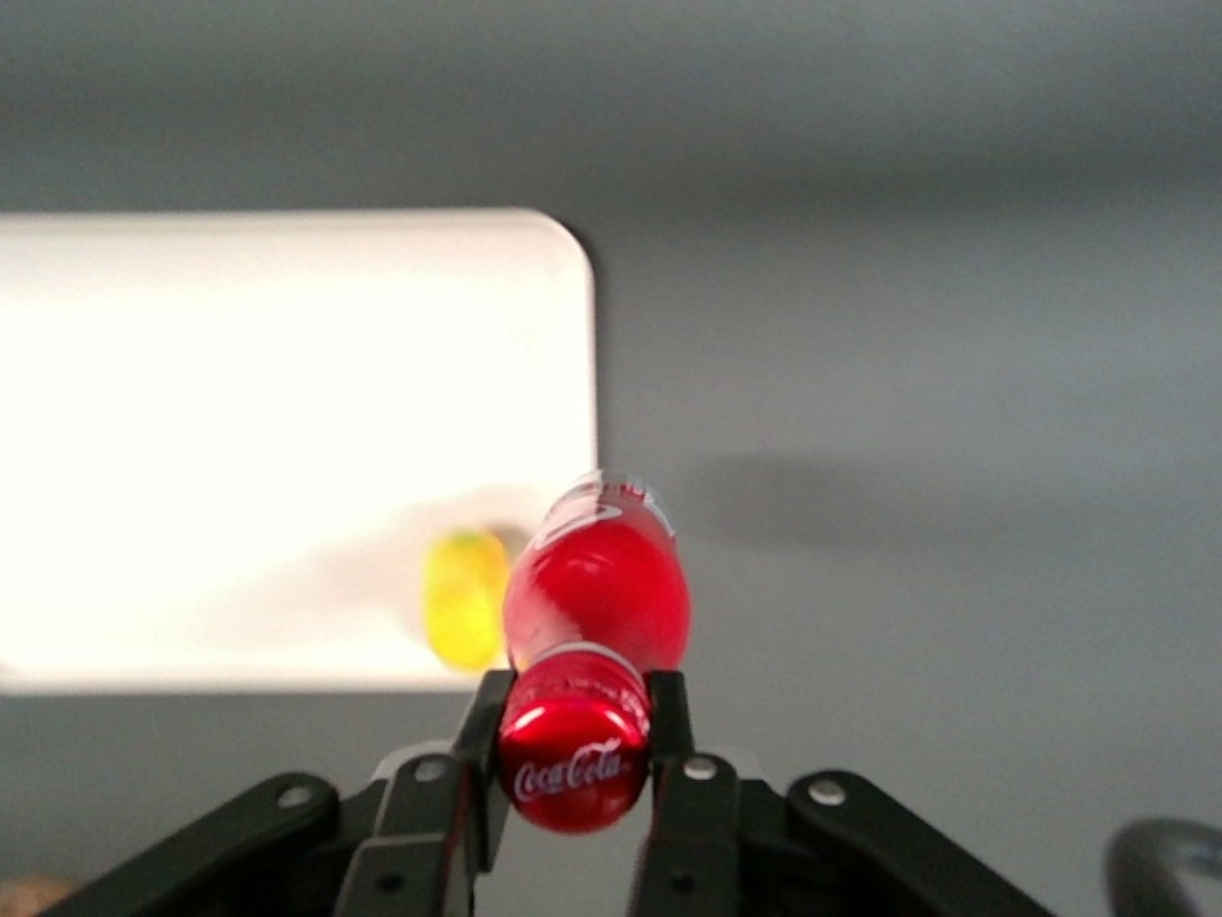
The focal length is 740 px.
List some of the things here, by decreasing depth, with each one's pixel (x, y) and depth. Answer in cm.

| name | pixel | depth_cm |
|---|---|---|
| white cutting board | [233, 447] | 40.8 |
| yellow lemon | [466, 574] | 37.8 |

